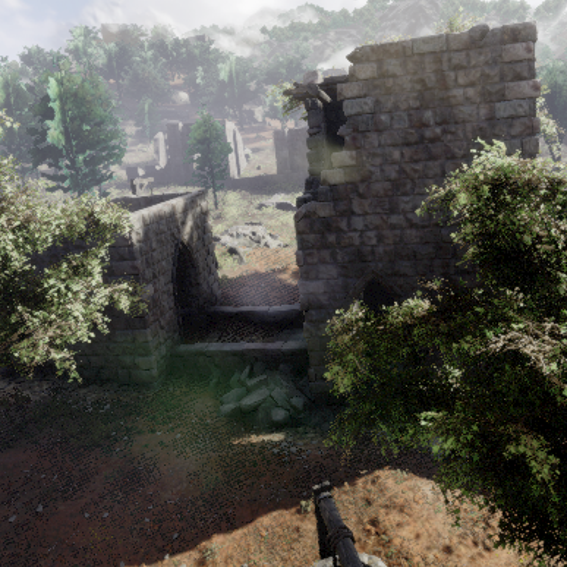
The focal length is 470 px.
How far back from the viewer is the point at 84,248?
546 inches

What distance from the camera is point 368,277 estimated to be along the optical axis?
40.4ft

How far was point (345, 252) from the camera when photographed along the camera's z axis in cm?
1225

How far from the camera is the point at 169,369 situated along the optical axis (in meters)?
15.7

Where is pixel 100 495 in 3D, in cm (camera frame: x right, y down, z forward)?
(-381, 433, 1072)

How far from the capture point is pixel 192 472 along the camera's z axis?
37.1 feet

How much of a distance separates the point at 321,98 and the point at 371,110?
2.47 metres

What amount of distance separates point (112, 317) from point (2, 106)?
36.4m

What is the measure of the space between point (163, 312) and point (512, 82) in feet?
38.6

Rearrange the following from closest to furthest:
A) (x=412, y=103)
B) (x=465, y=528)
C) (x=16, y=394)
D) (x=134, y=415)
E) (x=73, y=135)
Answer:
(x=465, y=528) < (x=412, y=103) < (x=134, y=415) < (x=16, y=394) < (x=73, y=135)

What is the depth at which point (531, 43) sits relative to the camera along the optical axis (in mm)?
9702

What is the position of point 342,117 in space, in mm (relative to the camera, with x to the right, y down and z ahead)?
(2144, -6081, 16336)

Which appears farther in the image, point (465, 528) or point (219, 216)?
point (219, 216)

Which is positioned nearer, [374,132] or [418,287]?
[374,132]

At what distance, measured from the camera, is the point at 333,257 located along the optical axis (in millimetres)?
12355

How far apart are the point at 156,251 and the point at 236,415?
545 cm

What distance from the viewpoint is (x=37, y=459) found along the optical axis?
11.9m

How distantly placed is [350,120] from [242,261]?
48.0 feet

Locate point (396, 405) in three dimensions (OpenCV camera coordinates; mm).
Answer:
(1544, 1598, 6637)

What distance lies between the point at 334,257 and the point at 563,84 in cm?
3533

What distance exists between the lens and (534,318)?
4.58 metres

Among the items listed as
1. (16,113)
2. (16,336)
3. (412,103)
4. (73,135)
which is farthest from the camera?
(16,113)

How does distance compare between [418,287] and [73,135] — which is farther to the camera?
[73,135]
